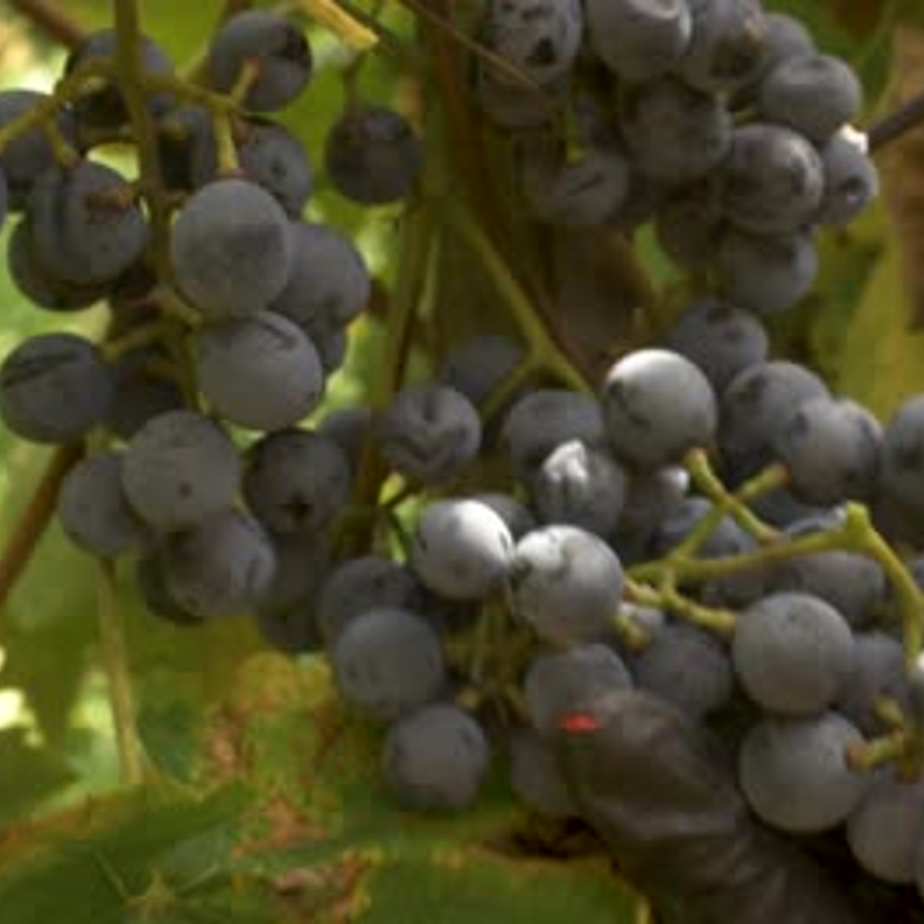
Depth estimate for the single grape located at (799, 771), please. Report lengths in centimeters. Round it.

42cm

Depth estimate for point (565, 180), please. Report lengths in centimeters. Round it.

45cm

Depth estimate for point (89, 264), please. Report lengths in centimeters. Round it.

42cm

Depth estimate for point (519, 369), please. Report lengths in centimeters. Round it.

45cm

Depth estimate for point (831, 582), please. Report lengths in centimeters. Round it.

43cm

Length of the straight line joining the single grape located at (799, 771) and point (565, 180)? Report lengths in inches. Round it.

3in

